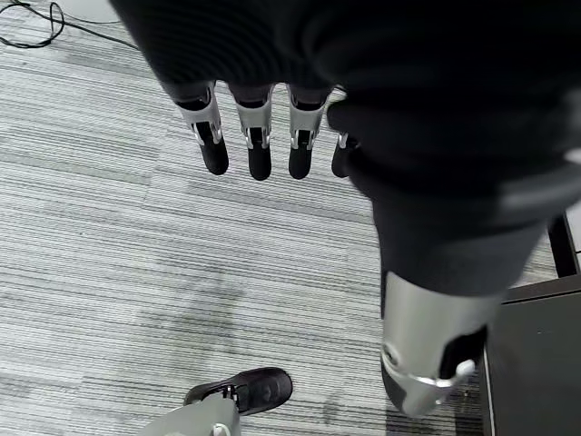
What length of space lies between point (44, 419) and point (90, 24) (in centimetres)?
94.0

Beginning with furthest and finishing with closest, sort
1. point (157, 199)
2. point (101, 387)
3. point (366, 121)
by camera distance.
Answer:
point (157, 199) → point (101, 387) → point (366, 121)

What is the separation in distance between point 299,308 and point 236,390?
17.9 centimetres

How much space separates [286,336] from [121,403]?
0.967ft

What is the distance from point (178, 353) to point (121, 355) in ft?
0.311

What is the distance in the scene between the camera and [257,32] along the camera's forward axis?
0.199 ft

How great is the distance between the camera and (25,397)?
0.467 m

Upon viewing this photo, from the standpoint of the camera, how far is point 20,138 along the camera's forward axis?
63.1 centimetres

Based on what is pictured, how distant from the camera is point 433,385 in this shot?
0.095 m

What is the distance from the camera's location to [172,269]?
56.2 centimetres

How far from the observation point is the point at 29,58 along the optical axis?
71.0 cm

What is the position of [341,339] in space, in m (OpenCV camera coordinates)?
(0.093, 0.209, 0.561)

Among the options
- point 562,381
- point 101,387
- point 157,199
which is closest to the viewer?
point 562,381

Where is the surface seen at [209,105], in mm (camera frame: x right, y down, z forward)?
(-37, -56, 125)

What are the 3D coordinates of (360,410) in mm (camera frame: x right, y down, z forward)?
(123, 326, 526)

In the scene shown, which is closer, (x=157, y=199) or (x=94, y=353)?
(x=94, y=353)

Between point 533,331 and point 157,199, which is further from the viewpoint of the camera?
point 157,199

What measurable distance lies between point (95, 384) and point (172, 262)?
23.3 centimetres

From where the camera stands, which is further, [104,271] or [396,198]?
[104,271]

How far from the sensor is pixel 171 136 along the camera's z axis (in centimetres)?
67.2

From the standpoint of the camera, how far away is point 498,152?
52 millimetres

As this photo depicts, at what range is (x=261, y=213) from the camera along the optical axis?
62.8 centimetres

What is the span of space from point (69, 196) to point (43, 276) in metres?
0.168
